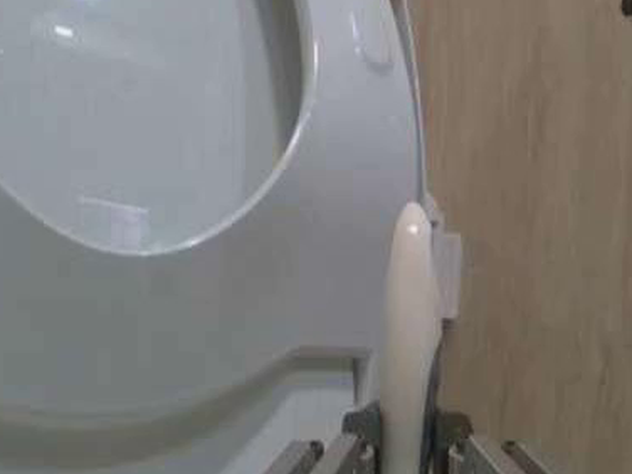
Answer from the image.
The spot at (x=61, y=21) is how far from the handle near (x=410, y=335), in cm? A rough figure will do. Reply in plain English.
The segment joining the handle near (x=410, y=335) and the spot at (x=61, y=21) has a length of 28 cm.

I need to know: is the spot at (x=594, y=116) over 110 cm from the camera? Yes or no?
no

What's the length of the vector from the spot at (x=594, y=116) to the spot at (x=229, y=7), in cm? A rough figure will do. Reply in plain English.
Measured point to point, the spot at (x=594, y=116) and the spot at (x=229, y=7) are 40 cm apart.

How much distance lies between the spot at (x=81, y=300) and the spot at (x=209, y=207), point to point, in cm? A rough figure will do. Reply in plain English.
The distance from the spot at (x=81, y=300) to the spot at (x=209, y=207) is 11 cm.

